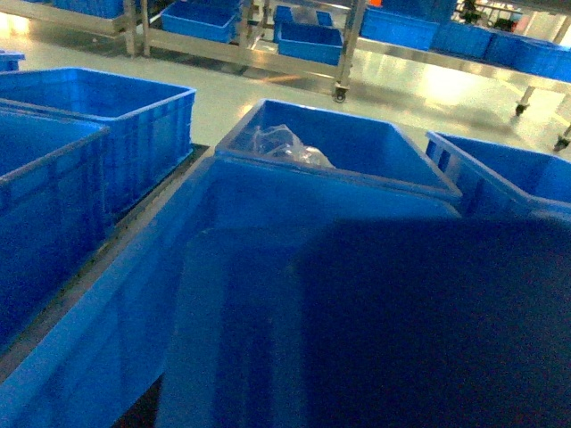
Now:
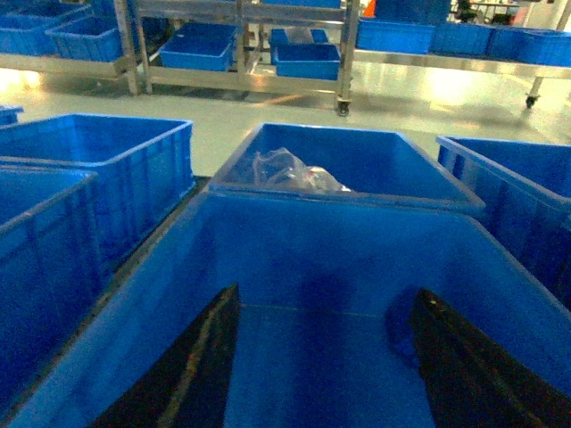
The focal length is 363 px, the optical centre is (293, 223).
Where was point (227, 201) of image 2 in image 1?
[231, 166]
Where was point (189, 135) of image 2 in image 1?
[191, 103]
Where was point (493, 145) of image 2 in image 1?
[479, 146]
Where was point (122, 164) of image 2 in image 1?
[131, 122]
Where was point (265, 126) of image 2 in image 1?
[266, 102]
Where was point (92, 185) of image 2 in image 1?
[104, 138]
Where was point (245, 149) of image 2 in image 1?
[248, 122]
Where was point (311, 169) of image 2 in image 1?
[307, 149]
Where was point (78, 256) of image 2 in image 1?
[87, 203]
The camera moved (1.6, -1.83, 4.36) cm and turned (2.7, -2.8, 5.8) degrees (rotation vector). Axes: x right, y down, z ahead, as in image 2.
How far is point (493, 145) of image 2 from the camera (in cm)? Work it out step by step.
In image 1: (479, 146)
Lens distortion: small
Without the rotation = (479, 146) rotated by (-2.7, 2.8, -5.8) degrees = (492, 142)
Disparity in y = 142 - 145 = -3 px, too small to triangulate
Depth by eye: about 84.4 cm
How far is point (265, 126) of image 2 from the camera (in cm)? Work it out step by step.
In image 1: (266, 102)
Lens distortion: small
Without the rotation = (266, 102) rotated by (-2.7, 2.8, -5.8) degrees = (273, 123)
Disparity in x = 273 - 265 = 8 px, too small to triangulate
Depth by eye: about 84.9 cm
